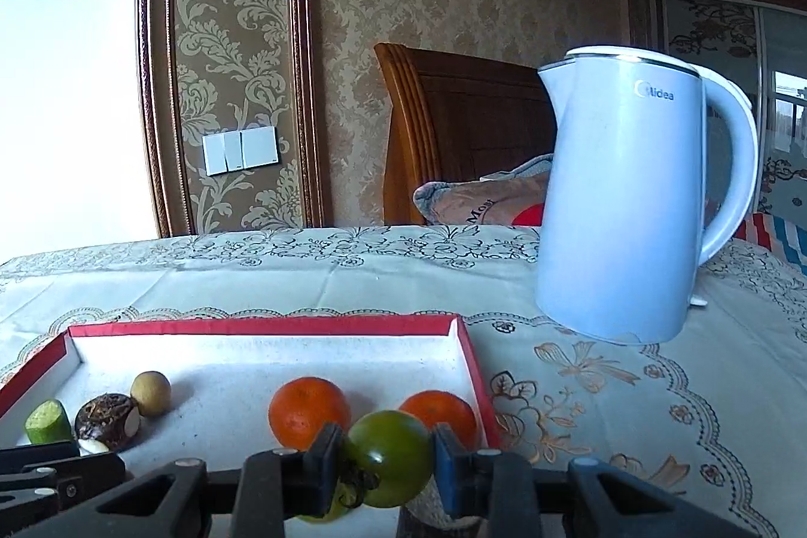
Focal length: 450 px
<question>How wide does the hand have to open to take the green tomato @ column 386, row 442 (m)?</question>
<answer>0.021</answer>
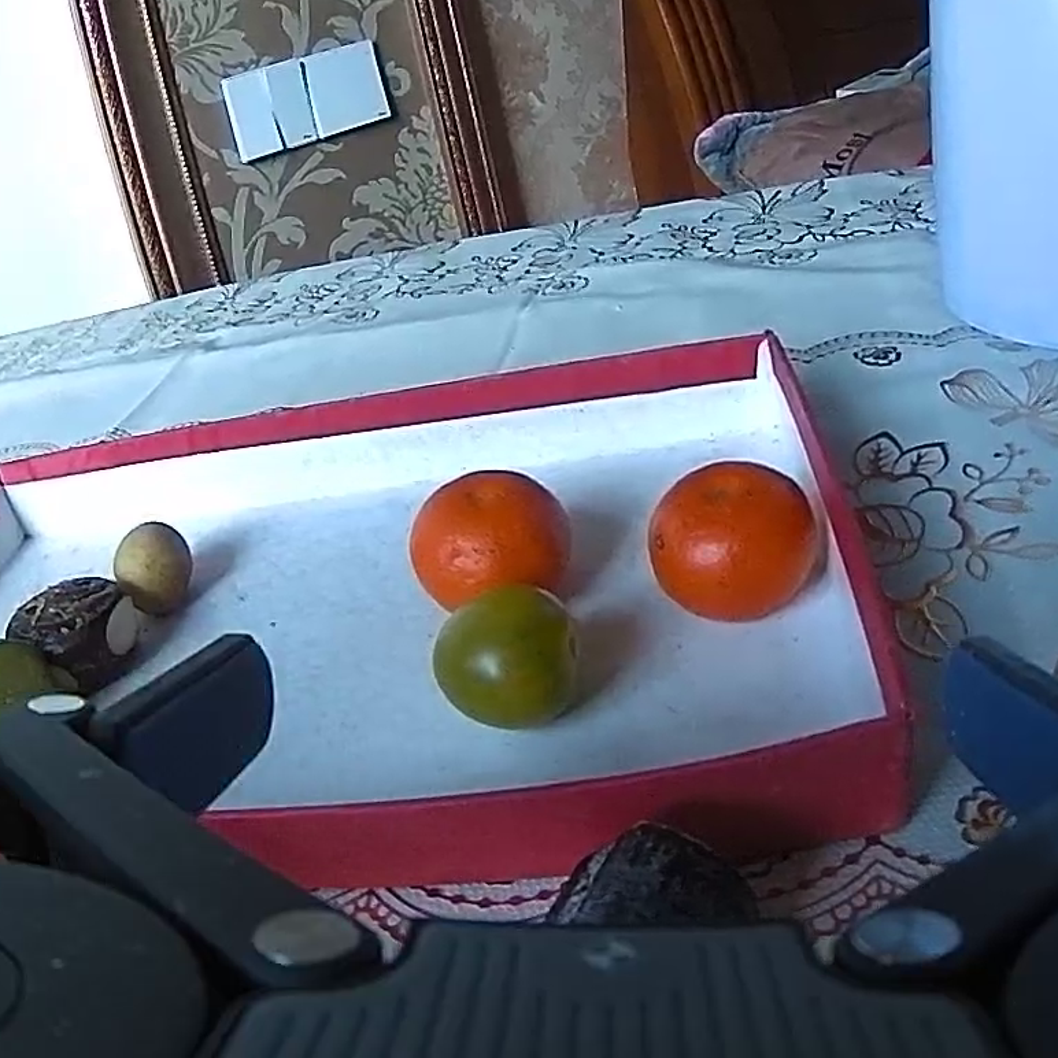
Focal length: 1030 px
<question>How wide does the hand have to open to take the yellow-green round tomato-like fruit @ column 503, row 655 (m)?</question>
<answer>0.033</answer>
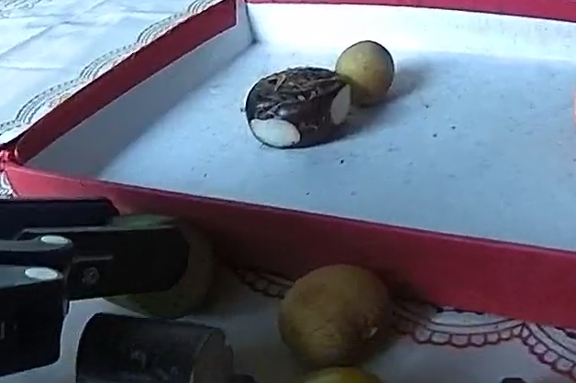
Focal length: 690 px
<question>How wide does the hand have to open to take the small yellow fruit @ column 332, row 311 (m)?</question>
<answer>0.026</answer>
